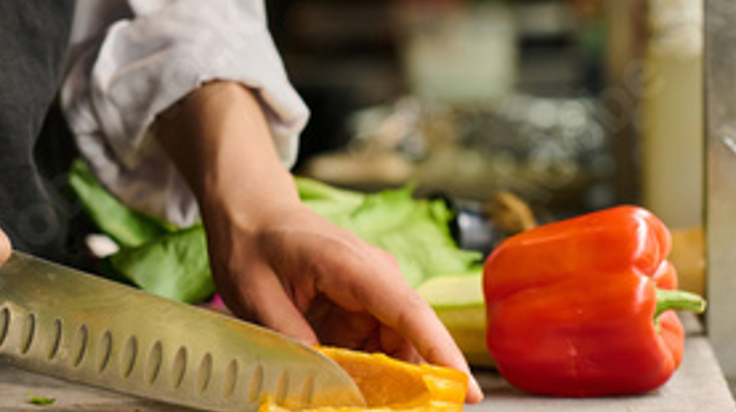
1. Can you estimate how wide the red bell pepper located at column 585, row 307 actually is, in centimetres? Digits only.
7.9
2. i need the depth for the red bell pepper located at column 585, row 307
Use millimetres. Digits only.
1063
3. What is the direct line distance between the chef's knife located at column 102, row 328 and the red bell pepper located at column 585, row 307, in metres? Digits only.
0.224
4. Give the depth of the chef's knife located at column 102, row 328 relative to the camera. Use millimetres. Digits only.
993
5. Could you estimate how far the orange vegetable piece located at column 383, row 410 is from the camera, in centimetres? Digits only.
96.0
